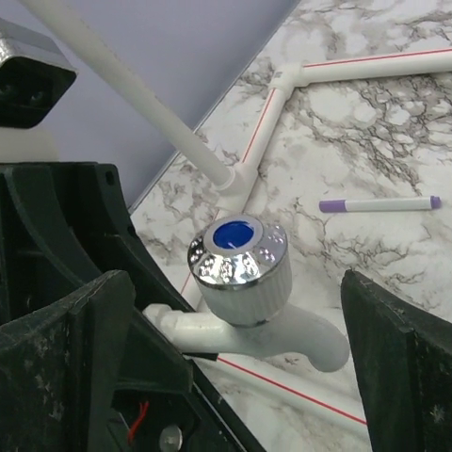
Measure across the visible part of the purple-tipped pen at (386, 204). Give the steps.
Real span ≈ 12.1 cm
Endpoints: (319, 207), (440, 203)
Span in the image = √((440 - 319)² + (207 - 203)²) = 121 px
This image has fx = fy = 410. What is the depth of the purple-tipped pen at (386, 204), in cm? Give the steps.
Depth = focal length · real span / span in the image = 410 · 12.1 / 121 = 41.0 cm
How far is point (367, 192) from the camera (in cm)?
43.5
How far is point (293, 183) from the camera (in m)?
0.496
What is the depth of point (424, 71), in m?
0.455
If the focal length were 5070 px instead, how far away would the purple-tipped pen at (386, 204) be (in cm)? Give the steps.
Depth = focal length · real span / span in the image = 5070 · 12.1 / 121 = 507.0 cm
